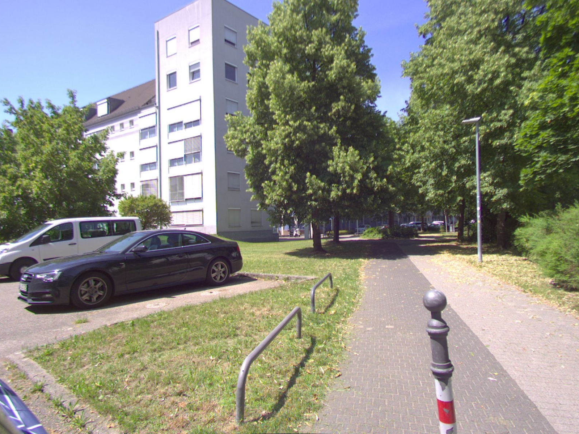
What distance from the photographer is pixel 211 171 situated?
2979 cm

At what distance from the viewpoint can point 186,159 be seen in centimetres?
3204

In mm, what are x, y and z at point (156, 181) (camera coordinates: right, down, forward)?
(-12427, -3291, 33845)

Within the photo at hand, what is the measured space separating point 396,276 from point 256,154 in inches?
394

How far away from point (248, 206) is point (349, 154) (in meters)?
18.9

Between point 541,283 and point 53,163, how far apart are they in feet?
66.9

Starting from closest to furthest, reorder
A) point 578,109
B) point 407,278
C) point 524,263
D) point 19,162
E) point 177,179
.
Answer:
point 578,109
point 407,278
point 524,263
point 19,162
point 177,179

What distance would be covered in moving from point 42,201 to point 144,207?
340 inches

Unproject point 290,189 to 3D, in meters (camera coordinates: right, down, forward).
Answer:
(0.03, -1.06, 14.46)

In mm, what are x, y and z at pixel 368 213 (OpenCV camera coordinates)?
(3205, -124, 14612)

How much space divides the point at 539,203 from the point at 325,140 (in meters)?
11.7

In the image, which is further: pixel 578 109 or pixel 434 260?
pixel 434 260

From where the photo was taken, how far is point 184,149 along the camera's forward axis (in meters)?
31.8

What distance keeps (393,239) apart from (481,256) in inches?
623

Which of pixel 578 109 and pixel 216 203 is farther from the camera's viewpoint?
pixel 216 203

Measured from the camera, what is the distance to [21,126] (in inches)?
760

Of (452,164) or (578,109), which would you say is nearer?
(578,109)

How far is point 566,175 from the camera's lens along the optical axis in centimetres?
864

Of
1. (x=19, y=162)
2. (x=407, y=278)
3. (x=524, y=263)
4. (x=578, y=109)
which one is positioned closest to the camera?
(x=578, y=109)

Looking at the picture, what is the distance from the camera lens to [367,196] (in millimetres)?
14663

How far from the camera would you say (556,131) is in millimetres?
8466

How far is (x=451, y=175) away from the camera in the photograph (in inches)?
549

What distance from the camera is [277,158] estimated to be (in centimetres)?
1499
